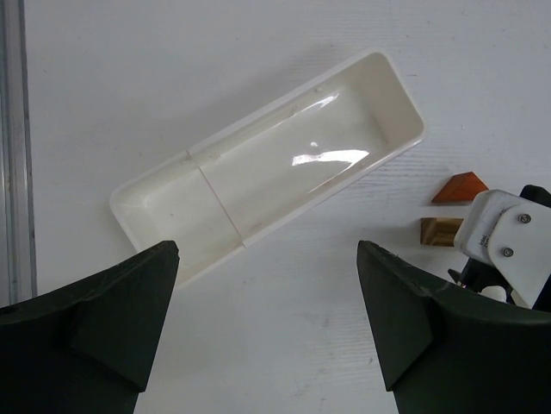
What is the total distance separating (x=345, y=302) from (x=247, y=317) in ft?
0.343

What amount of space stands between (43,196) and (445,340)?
0.366 meters

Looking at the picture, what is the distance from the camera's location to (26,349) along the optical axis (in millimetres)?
62

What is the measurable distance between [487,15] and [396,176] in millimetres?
219

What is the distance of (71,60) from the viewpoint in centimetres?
32.9

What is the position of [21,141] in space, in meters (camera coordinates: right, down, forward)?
(-0.249, -0.068, 0.323)

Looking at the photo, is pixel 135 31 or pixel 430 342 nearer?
pixel 430 342

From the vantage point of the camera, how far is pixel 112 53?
33.4 cm

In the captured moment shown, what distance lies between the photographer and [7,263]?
0.319 m

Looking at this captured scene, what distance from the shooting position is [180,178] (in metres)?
0.337

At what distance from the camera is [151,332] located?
122mm

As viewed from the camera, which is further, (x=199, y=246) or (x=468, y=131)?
(x=468, y=131)

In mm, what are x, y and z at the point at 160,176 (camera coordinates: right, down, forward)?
(-106, -32, 305)

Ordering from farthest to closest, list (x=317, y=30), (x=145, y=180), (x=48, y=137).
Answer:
(x=317, y=30) > (x=48, y=137) > (x=145, y=180)

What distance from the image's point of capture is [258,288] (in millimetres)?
347

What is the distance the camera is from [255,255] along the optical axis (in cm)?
34.7

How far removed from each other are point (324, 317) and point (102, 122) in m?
0.300
